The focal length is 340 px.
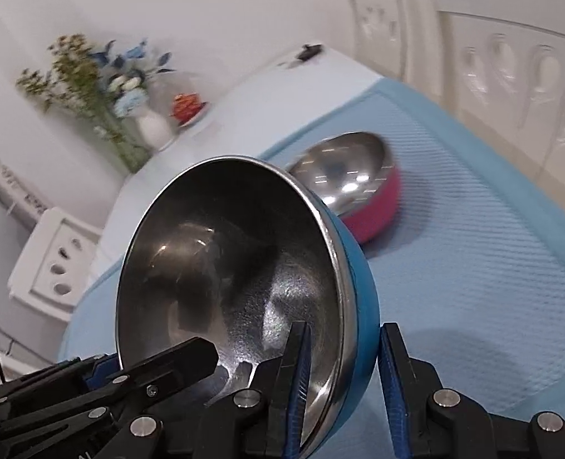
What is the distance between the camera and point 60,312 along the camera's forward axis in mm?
688

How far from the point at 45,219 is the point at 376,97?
36.06 inches

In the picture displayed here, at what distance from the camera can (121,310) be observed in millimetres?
163

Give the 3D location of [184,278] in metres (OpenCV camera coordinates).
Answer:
(-0.051, 0.025, 0.172)

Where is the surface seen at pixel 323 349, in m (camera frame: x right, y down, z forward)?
(0.016, 0.050, 0.136)

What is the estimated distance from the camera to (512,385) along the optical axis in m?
0.164

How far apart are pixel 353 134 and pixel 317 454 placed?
11.14 inches

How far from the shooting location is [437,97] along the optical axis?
476 millimetres

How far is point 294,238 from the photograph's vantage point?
148 millimetres

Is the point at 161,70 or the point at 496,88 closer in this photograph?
the point at 496,88

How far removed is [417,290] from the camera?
0.247m

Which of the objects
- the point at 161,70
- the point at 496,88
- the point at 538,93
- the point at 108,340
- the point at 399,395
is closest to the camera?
the point at 399,395

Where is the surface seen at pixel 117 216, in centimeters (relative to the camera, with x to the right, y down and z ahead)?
(-45.6, -3.9, 86.9)

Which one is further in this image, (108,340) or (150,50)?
(150,50)

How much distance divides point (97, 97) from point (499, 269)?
44.33 inches

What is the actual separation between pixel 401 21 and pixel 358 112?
0.313m

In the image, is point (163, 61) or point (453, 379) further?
point (163, 61)

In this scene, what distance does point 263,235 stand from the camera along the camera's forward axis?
0.155 metres

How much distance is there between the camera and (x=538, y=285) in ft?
0.623

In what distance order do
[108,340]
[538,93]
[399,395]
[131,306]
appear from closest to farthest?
[399,395], [131,306], [538,93], [108,340]

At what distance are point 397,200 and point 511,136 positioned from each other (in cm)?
23.0

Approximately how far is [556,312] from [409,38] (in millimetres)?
603

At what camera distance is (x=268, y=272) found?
0.158 metres
